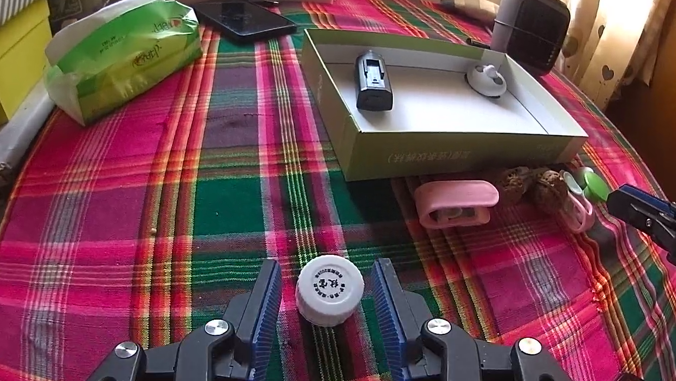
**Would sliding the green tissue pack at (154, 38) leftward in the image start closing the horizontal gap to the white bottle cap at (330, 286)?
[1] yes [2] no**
2

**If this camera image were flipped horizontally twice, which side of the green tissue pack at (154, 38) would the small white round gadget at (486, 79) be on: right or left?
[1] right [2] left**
1

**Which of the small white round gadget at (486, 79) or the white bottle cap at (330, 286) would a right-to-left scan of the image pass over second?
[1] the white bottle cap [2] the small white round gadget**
1

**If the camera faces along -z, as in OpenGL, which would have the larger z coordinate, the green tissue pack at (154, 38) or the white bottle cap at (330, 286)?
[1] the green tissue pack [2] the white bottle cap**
2

